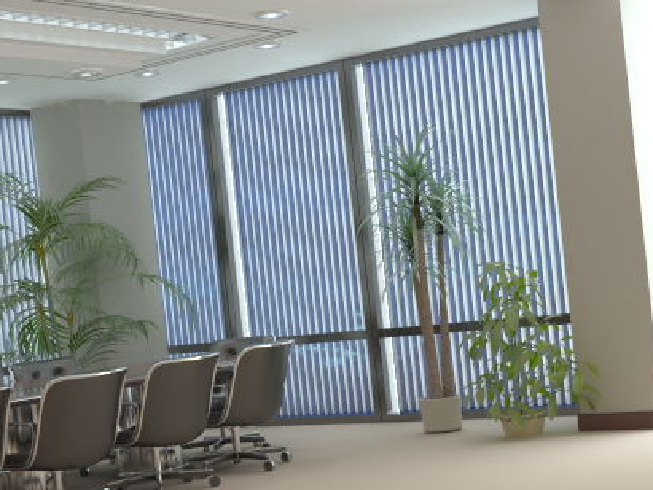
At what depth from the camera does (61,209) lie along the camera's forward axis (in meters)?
11.7

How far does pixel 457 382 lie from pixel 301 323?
5.33 ft

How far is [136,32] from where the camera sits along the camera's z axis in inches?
382

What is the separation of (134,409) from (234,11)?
2823 millimetres

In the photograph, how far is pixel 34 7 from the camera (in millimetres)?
8498

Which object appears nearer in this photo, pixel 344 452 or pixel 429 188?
pixel 344 452

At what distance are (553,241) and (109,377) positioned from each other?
162 inches

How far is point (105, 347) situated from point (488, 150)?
3793 millimetres

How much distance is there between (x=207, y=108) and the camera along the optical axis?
12.6 metres

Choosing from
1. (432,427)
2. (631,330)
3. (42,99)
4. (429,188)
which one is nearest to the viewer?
(631,330)

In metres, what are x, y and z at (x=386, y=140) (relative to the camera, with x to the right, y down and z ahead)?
(0.50, -0.86, 11.70)

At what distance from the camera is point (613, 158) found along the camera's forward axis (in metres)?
9.45

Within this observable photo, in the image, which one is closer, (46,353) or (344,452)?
(344,452)

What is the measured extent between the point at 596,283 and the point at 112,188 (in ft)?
14.3

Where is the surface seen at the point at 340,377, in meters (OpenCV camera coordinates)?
(0.12, 1.15, 12.08)

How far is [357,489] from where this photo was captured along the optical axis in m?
8.12

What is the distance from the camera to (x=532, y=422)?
9.63 metres

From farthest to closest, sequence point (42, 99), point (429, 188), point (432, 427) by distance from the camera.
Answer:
point (42, 99) → point (429, 188) → point (432, 427)

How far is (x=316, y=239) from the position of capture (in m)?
12.1

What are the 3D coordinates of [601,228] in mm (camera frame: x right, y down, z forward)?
(1868, -111, 9521)

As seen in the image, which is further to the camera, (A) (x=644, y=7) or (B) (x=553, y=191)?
(B) (x=553, y=191)

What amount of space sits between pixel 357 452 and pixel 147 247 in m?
3.84

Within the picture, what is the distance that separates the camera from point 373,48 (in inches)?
447
